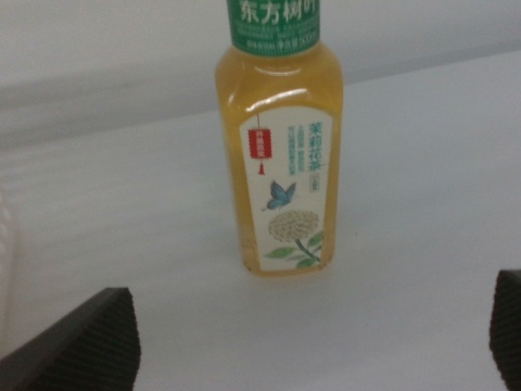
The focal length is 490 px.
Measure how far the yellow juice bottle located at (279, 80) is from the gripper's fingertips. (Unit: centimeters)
12.5 centimeters away.
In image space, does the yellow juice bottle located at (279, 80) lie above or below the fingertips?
The yellow juice bottle located at (279, 80) appears above the fingertips in the picture.
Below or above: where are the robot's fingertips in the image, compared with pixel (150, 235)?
The robot's fingertips appear below pixel (150, 235) in the image.
